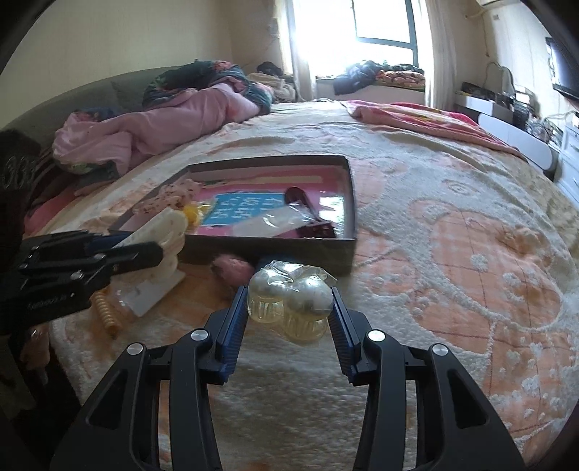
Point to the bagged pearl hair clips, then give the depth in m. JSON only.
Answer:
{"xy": [290, 301], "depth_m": 0.099}

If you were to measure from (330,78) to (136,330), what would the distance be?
9.837 ft

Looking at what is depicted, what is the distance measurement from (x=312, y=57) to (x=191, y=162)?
101.24 inches

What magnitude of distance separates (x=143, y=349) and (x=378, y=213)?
27.1 centimetres

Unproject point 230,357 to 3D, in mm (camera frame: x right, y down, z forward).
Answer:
(-22, 46, 74)

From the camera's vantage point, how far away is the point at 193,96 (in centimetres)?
75.9

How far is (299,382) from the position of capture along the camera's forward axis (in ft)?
0.375

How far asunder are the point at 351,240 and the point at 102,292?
0.257 m

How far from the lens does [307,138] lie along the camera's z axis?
1.861 feet

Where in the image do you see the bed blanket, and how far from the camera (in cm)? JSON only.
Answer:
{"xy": [470, 261], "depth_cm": 17.2}

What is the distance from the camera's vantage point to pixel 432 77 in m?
1.626

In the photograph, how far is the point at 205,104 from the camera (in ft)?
2.552

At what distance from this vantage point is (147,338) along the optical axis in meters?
0.145

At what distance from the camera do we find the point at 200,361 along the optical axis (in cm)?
6.6

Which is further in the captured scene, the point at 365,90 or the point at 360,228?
the point at 365,90

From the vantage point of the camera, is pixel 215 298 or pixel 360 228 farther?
pixel 360 228

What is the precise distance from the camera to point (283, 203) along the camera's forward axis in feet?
0.958

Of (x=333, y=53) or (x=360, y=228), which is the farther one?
(x=333, y=53)

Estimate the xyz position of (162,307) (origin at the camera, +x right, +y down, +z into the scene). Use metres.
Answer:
(-0.113, 0.063, 0.171)
